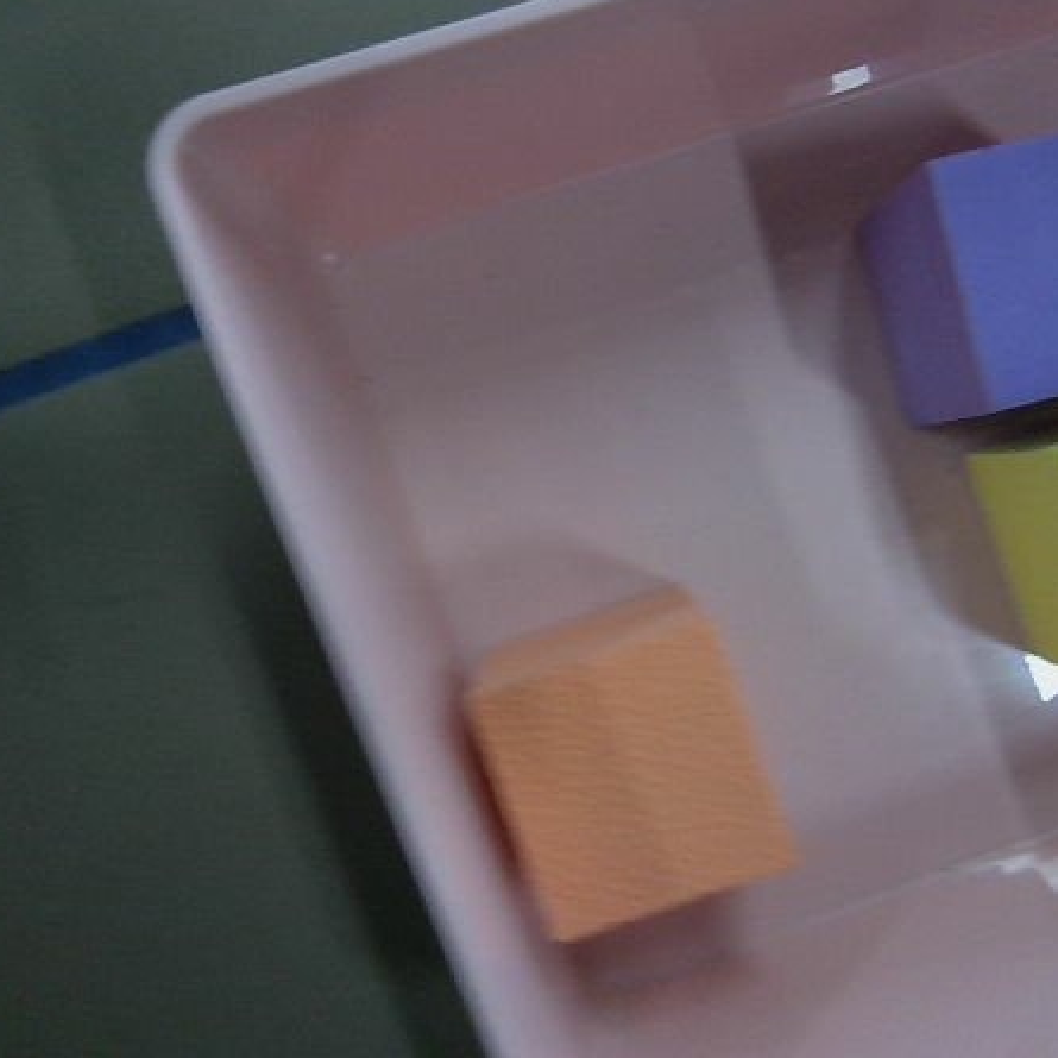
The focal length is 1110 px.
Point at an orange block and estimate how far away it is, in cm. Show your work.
Pixel: (607, 719)
Endpoints: (500, 807), (746, 720)
Apparent span = sqrt((746 - 500)^2 + (807 - 720)^2) = 261 px
Real span ≈ 6.0 cm
Depth = focal length * real span / apparent span = 1110 * 6.0 / 261 = 25.5 cm
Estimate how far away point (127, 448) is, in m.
0.309
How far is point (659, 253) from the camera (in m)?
0.315
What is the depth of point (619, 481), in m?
0.315
